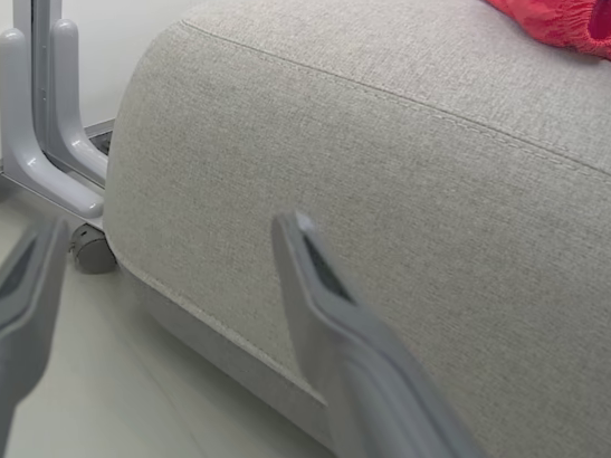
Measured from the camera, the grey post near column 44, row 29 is 58.5 centimeters away.
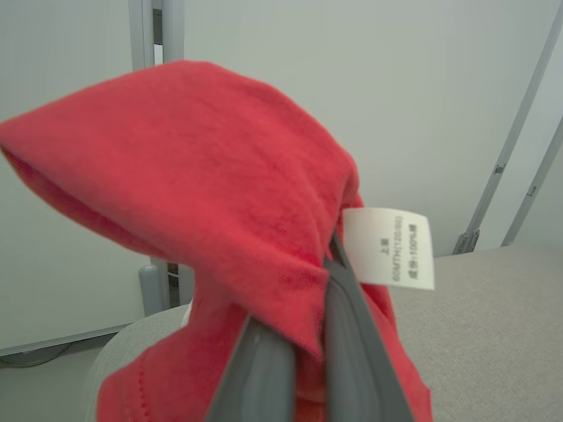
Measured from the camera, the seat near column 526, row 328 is 40.2 centimeters away.
